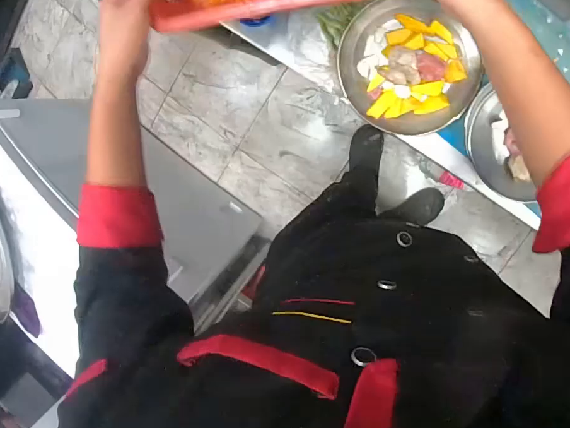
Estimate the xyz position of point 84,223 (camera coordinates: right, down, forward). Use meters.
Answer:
(-0.218, 0.019, 0.380)

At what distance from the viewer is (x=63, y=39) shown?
1.645m

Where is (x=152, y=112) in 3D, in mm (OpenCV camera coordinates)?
(-600, -412, 1610)

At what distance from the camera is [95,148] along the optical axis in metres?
0.364

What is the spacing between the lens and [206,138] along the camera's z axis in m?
1.606

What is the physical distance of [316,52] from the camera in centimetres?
60.2

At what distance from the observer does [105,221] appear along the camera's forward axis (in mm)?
370

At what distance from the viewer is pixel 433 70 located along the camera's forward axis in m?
0.520

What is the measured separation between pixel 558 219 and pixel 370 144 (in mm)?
1124

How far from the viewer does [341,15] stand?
570mm

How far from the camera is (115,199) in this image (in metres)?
0.371

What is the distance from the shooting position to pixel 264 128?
4.956 ft

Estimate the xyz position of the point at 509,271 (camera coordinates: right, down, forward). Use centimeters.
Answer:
(93.9, 27.8, 146.2)
